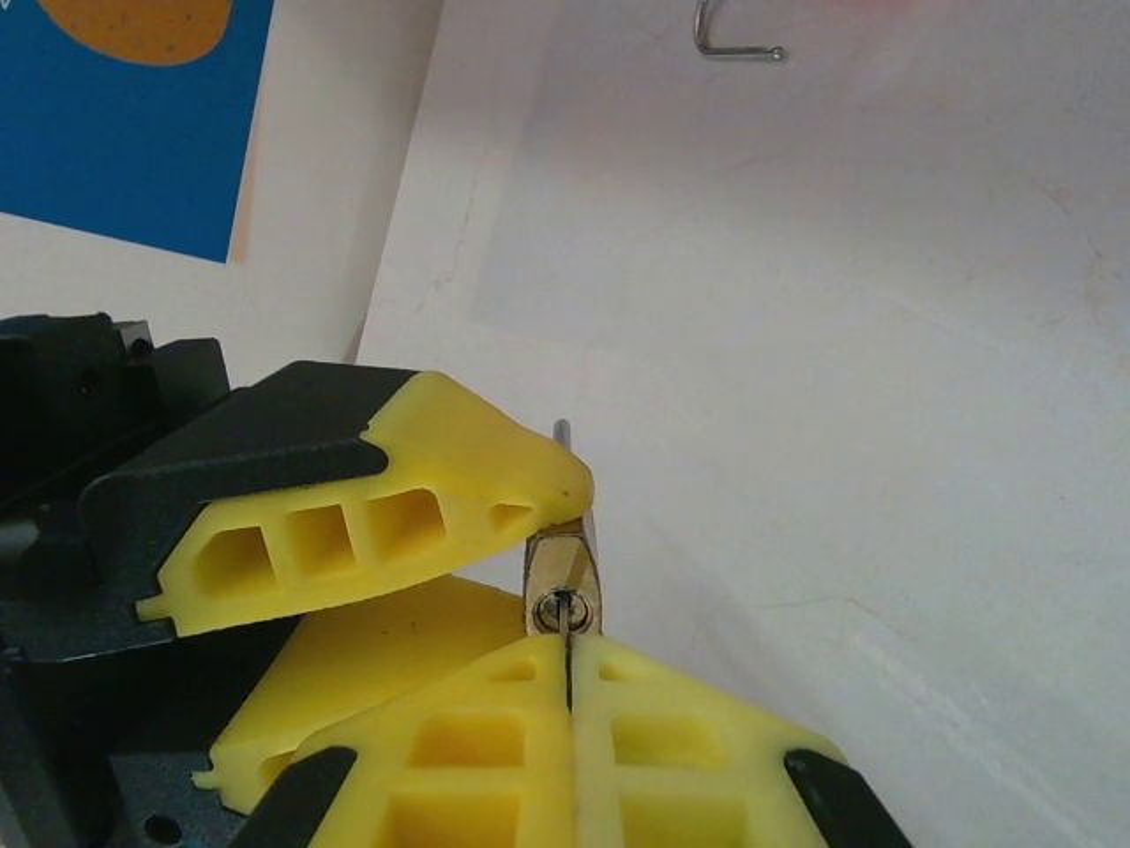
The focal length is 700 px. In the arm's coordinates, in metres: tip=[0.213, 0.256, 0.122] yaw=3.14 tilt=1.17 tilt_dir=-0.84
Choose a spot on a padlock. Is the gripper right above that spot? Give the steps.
Padlock: pixel (567, 578)
Going straight down, the gripper lands at: (1001, 656)
Error right in the picture ≈ -0.010 m
Error up in the picture ≈ 0.014 m
Picture right, in the arm's axes = (cos(yaw), sin(yaw)) = (cos(3.14), sin(3.14)) = (-1.000, 0.002)
Picture up, in the arm's axes = (-sin(yaw), cos(yaw)) = (-0.002, -1.000)
Move = error right * picture right + error up * picture up = -0.010 * (-1.000, 0.002) + 0.014 * (-0.002, -1.000) = (0.010, -0.014) m
Target = tip + move = (0.213, 0.256) + (0.010, -0.014) = (0.223, 0.242) m
Length of the move = sqrt(0.010^2 + (-0.014)^2) = 0.017 m
Lined up (within 0.02 m)? 0.017 < 0.02, so yes
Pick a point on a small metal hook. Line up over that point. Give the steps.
Small metal hook: pixel (735, 52)
Going straight down, the gripper lands at: (1001, 656)
Error right in the picture ≈ -0.056 m
Error up in the picture ≈ 0.209 m
Picture right, in the arm's axes = (cos(yaw), sin(yaw)) = (cos(3.14), sin(3.14)) = (-1.000, 0.002)
Picture up, in the arm's axes = (-sin(yaw), cos(yaw)) = (-0.002, -1.000)
Move = error right * picture right + error up * picture up = -0.056 * (-1.000, 0.002) + 0.209 * (-0.002, -1.000) = (0.056, -0.209) m
Target = tip + move = (0.213, 0.256) + (0.056, -0.209) = (0.269, 0.047) m
Length of the move = sqrt(0.056^2 + (-0.209)^2) = 0.216 m
Lined up before moving (within 0.02 m)? 0.216 >= 0.02, so no
